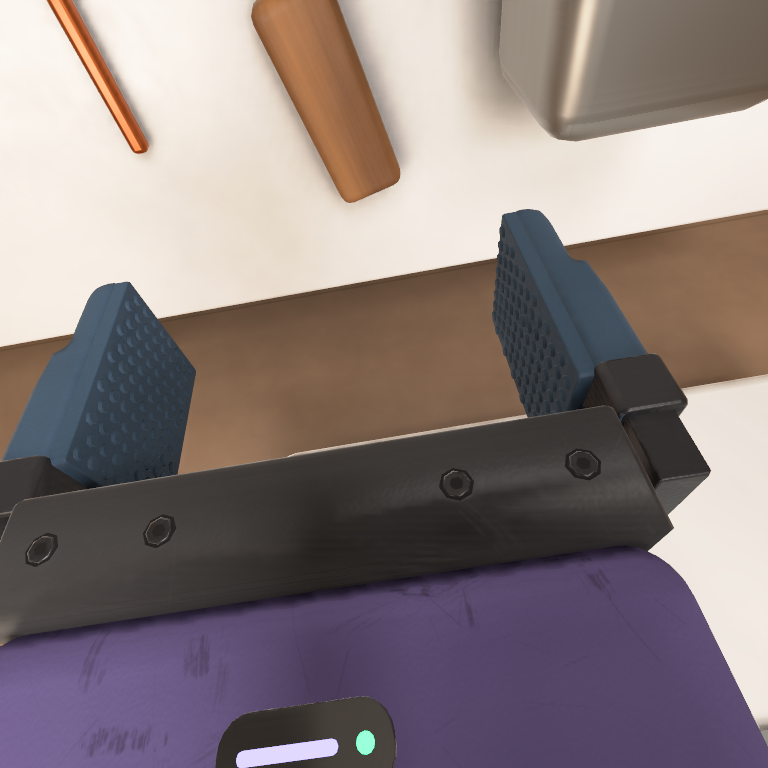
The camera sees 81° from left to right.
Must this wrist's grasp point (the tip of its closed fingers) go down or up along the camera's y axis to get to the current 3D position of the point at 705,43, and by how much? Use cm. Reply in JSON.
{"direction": "up", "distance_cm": 16.6}

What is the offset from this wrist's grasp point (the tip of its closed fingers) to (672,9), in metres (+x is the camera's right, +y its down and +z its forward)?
(0.167, -0.173, 0.108)

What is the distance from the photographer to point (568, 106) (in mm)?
273

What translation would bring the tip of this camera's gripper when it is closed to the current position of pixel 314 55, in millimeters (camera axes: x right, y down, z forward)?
(-35, -214, 198)

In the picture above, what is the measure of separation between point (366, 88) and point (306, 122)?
0.05 m

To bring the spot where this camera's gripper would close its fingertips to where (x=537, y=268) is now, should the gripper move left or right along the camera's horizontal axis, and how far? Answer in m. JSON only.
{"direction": "right", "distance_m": 0.049}

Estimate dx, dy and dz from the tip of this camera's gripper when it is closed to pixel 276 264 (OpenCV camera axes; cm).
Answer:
(-10.3, -10.9, 37.1)

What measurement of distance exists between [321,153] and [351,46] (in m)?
0.08

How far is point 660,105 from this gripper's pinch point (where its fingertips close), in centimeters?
27.8

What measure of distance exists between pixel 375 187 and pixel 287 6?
5.62 inches

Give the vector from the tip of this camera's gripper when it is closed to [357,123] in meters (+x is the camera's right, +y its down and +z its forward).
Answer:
(-0.006, -0.188, 0.238)

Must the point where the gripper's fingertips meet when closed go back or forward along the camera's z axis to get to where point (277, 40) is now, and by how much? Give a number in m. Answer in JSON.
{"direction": "forward", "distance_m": 0.189}

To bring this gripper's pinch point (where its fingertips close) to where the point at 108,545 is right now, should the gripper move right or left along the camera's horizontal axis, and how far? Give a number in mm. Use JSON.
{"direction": "left", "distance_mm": 24}

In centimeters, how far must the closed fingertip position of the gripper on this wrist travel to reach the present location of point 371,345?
57.9

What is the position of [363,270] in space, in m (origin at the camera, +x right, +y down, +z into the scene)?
(-0.024, -0.131, 0.519)

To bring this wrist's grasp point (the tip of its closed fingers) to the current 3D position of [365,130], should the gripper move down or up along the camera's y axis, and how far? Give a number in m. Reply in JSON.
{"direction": "up", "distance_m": 0.185}

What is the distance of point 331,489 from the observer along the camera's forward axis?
0.07 metres

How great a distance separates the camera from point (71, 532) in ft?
0.22

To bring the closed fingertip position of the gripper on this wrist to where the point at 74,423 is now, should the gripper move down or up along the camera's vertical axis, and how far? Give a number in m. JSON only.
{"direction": "down", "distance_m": 0.031}

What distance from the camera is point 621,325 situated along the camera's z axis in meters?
0.09
